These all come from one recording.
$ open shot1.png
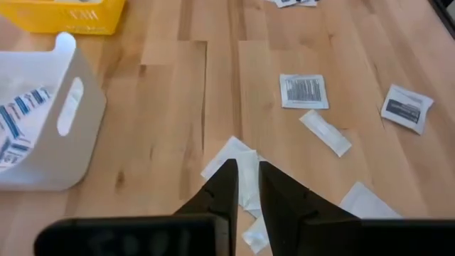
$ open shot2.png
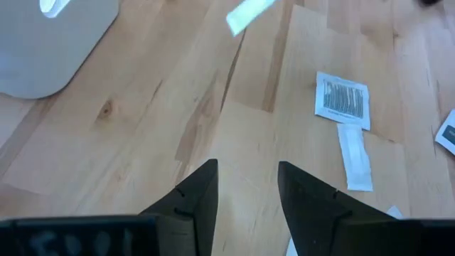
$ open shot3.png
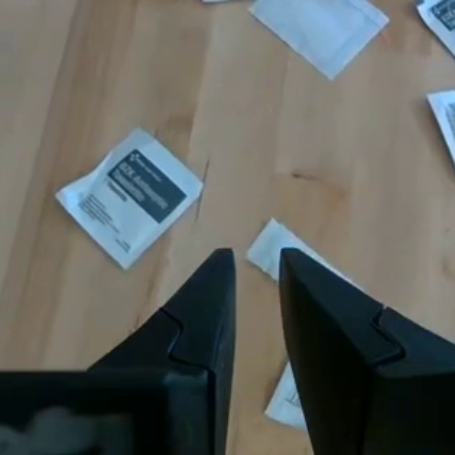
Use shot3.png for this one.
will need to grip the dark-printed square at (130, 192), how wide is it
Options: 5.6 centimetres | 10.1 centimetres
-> 5.6 centimetres
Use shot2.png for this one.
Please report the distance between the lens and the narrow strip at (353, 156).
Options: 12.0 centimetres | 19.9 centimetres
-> 19.9 centimetres
